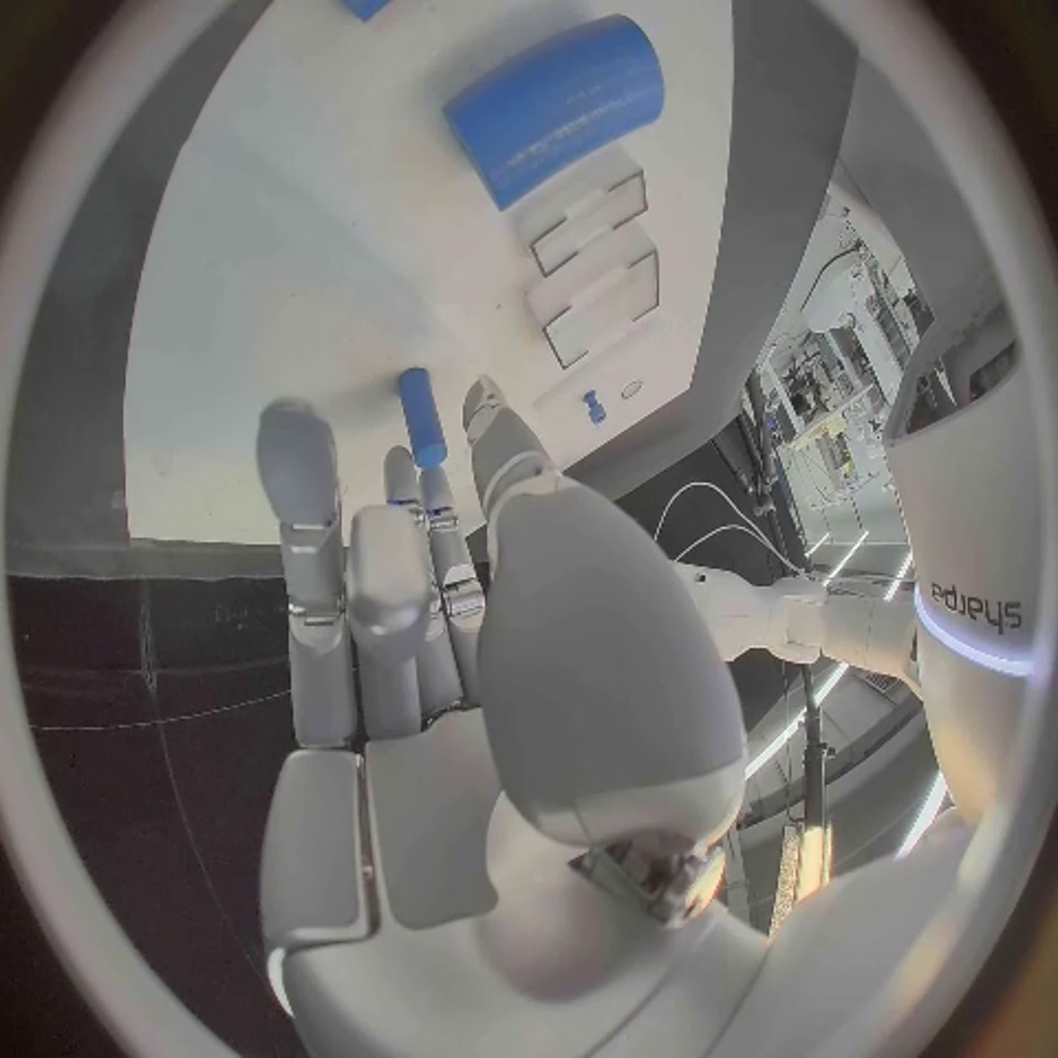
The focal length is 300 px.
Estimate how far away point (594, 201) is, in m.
0.092
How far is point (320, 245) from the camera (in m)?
0.074
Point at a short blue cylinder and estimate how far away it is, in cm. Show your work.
Position in the image: (419, 413)
Endpoints: (410, 369), (433, 467)
Size in the image = sqrt((433 - 410)^2 + (467 - 369)^2) = 101 px
Real size ≈ 4.7 cm
Distance = focal length * real size / size in the image = 300 * 4.7 / 101 = 14.0 cm
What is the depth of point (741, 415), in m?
0.637
